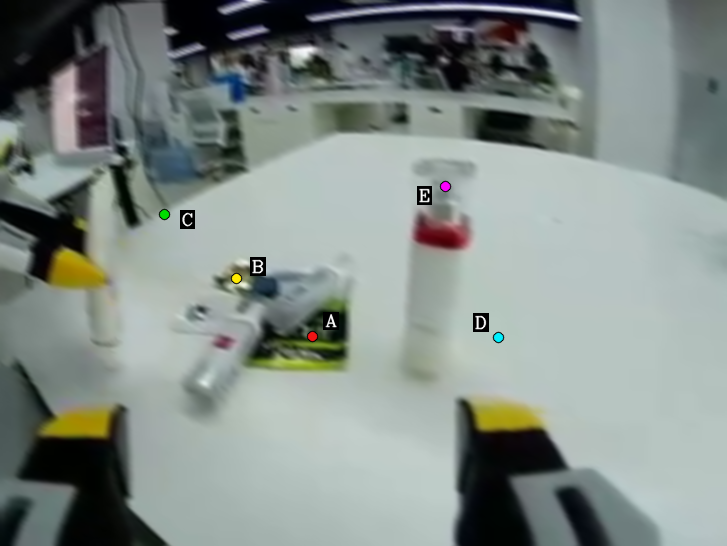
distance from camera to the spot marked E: 21.3cm
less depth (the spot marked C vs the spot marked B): the spot marked B
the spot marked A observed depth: 32.3cm
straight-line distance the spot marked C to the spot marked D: 62.6cm
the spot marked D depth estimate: 31.6cm
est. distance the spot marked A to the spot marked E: 18.5cm
